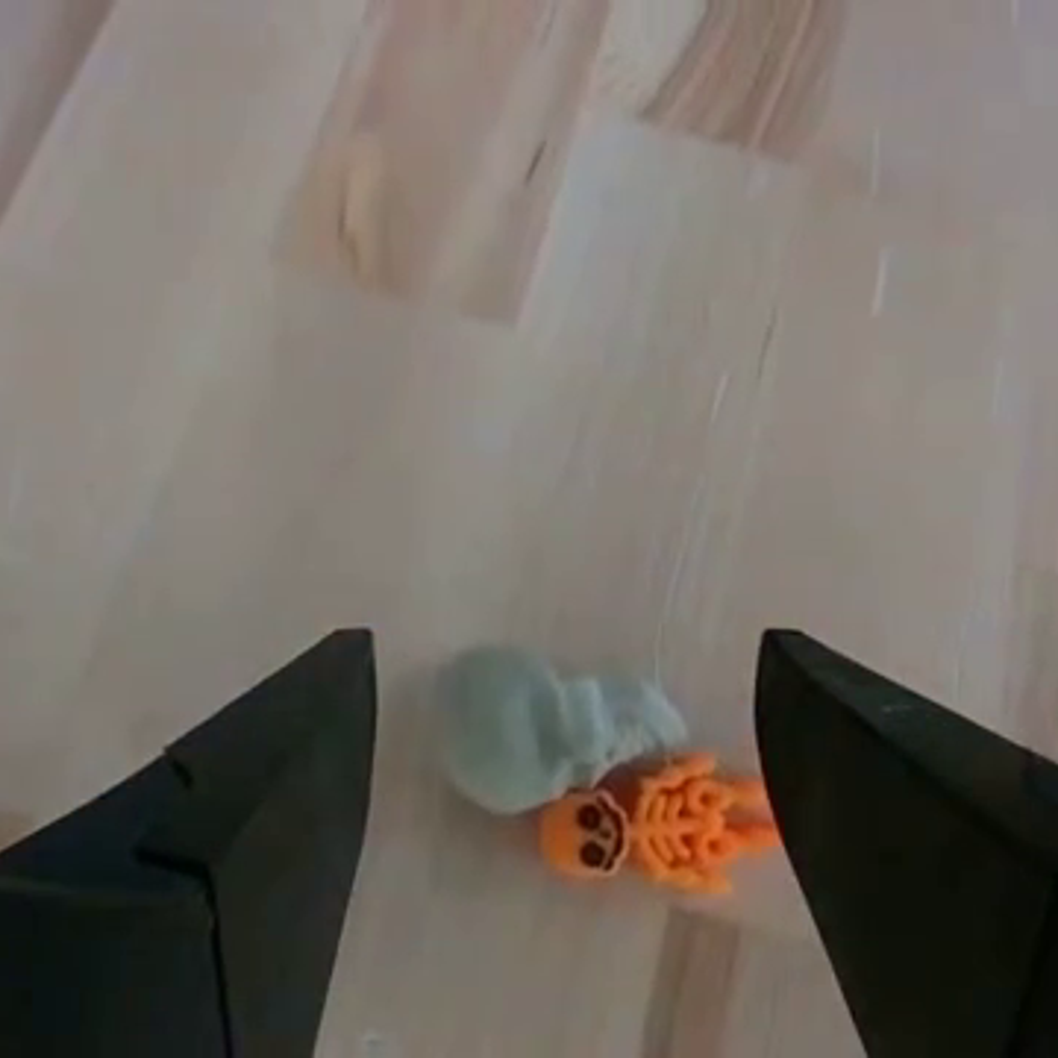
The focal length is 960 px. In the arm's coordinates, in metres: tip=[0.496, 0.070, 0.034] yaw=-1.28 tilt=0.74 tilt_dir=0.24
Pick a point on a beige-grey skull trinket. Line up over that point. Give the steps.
Beige-grey skull trinket: at (548, 730)
Where the gripper would land: (571, 711)
Offset right in the image: about -0.004 m
Offset up in the image: about -0.002 m
Image right, in the arm's axes = (cos(yaw), sin(yaw)) = (cos(-1.28), sin(-1.28)) = (0.287, -0.958)
Image up, in the arm's axes = (-sin(yaw), cos(yaw)) = (0.958, 0.287)
Move = offset right * image right + offset up * image up = -0.004 * (0.287, -0.958) + (-0.002) * (0.958, 0.287) = (-0.003, 0.003) m
Goal = tip + move = (0.496, 0.070) + (-0.003, 0.003) = (0.493, 0.073) m
Distance to move = sqrt((-0.003)^2 + 0.003^2) = 0.004 m
Lined up already (within 0.02 m)? 0.004 < 0.02, so yes
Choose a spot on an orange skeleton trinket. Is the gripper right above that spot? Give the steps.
Orange skeleton trinket: at (665, 824)
Where the gripper would land: (571, 711)
Offset right in the image: about 0.013 m
Offset up in the image: about -0.013 m
Image right, in the arm's axes = (cos(yaw), sin(yaw)) = (cos(-1.28), sin(-1.28)) = (0.287, -0.958)
Image up, in the arm's axes = (-sin(yaw), cos(yaw)) = (0.958, 0.287)
Move = offset right * image right + offset up * image up = 0.013 * (0.287, -0.958) + (-0.013) * (0.958, 0.287) = (-0.009, -0.016) m
Goal = tip + move = (0.496, 0.070) + (-0.009, -0.016) = (0.487, 0.054) m
Distance to move = sqrt((-0.009)^2 + (-0.016)^2) = 0.018 m
Lined up (within 0.02 m)? 0.018 < 0.02, so yes
